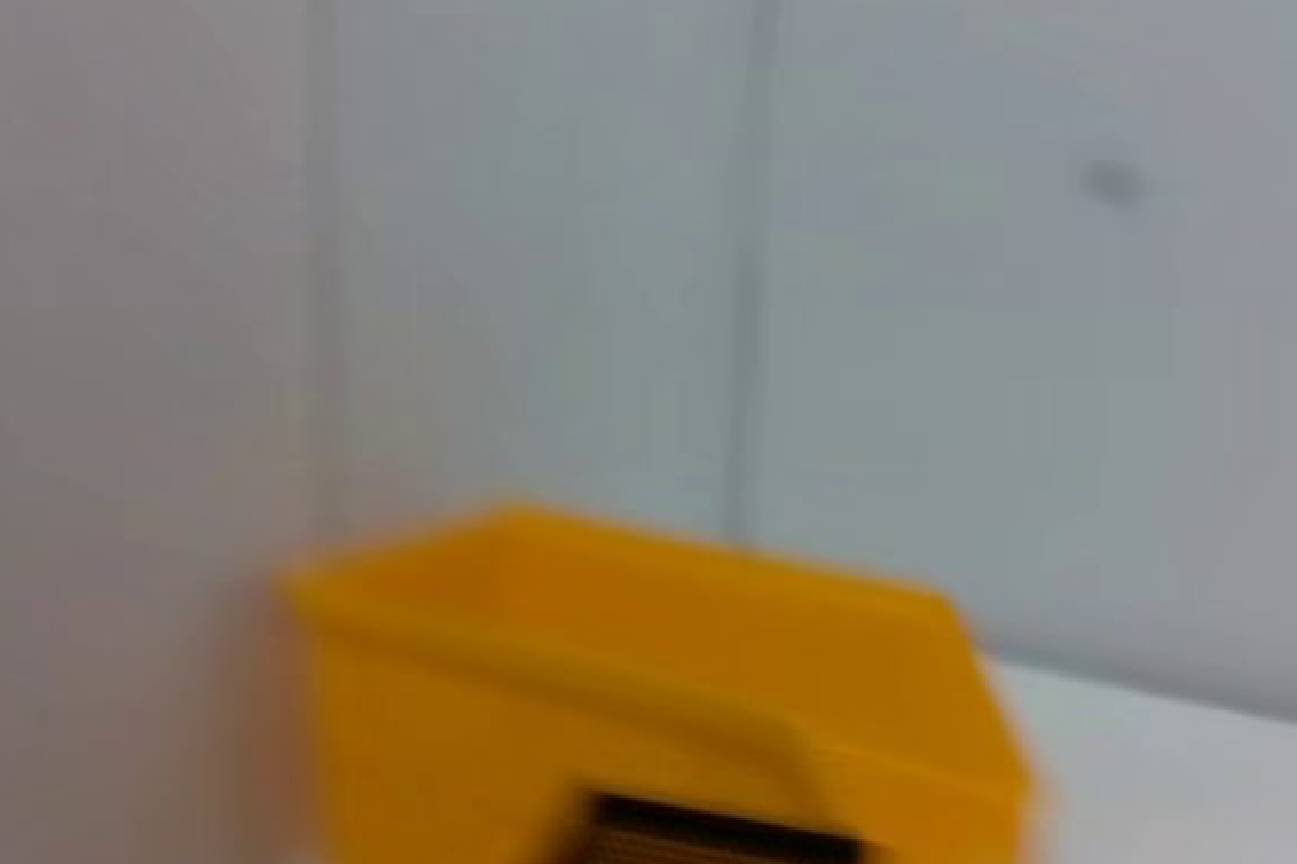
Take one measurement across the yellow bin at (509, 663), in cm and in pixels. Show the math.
Actual span ≈ 22.8 cm
Edge pixels: (317, 737), (1011, 737)
Span in the image = 1011 - 317 = 694 px
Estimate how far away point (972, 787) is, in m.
0.462
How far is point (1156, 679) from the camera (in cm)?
72.9
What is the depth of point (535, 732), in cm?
41.1
